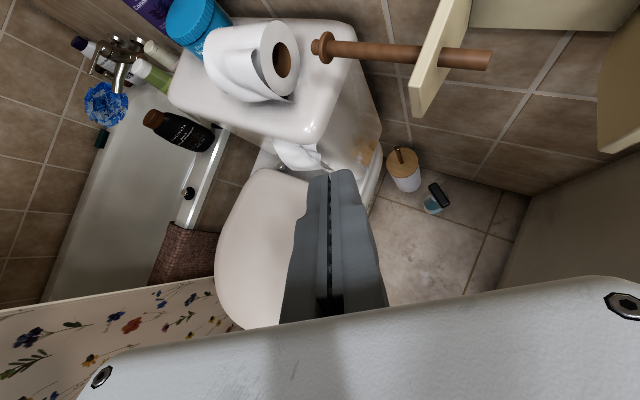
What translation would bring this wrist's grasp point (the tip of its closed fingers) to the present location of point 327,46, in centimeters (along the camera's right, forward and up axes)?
(-0.1, 11.2, 14.3)

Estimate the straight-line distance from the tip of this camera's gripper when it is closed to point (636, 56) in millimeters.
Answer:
242

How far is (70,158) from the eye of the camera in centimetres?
104.8

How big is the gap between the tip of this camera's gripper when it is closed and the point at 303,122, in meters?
0.227

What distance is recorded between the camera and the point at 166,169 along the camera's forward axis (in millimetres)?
1295

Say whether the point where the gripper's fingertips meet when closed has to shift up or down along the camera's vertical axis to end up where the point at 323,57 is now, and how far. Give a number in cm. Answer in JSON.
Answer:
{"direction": "up", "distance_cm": 13.4}

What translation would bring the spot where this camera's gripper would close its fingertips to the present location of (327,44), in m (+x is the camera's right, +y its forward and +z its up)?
(-0.001, 0.112, 0.145)

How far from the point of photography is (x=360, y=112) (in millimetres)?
472

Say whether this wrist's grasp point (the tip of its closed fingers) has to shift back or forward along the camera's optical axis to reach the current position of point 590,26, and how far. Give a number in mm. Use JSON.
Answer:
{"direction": "forward", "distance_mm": 92}

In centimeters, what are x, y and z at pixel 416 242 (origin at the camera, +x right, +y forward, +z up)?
(36.6, 94.4, -16.1)

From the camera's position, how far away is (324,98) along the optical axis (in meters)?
0.346

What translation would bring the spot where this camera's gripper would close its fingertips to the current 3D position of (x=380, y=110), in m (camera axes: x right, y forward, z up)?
(0.142, 0.476, 0.208)

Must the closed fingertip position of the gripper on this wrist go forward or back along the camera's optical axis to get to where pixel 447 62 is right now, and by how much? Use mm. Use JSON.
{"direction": "forward", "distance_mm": 65}

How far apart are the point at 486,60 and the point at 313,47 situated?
0.536ft

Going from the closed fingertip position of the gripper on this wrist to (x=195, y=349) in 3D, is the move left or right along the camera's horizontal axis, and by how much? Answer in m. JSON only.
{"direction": "left", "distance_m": 0.034}

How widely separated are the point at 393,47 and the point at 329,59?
73 mm

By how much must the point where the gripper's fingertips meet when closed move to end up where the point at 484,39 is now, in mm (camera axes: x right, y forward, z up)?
(197, 167, 185)

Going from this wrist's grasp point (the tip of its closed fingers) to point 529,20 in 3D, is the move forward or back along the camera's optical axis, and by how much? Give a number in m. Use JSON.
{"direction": "forward", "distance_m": 0.108}

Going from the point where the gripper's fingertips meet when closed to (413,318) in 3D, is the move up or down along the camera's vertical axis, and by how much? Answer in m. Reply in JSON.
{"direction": "down", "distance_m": 0.036}
